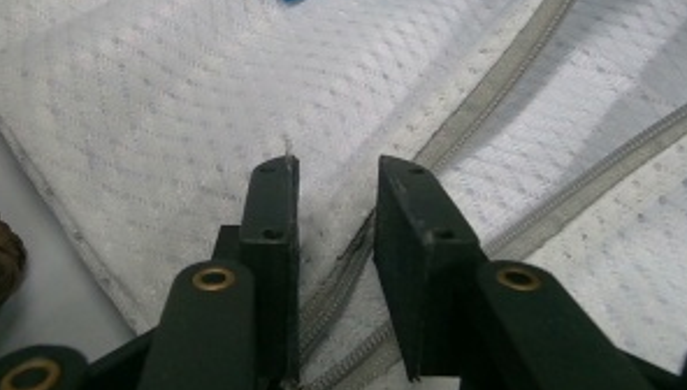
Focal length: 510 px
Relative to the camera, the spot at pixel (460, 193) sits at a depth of 10.9 cm.
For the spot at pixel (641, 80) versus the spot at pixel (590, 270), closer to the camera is the spot at pixel (590, 270).
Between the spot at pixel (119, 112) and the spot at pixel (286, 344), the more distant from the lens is the spot at pixel (119, 112).
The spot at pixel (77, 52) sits 12.8 cm from the camera.
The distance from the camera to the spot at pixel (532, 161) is 11.8 cm.
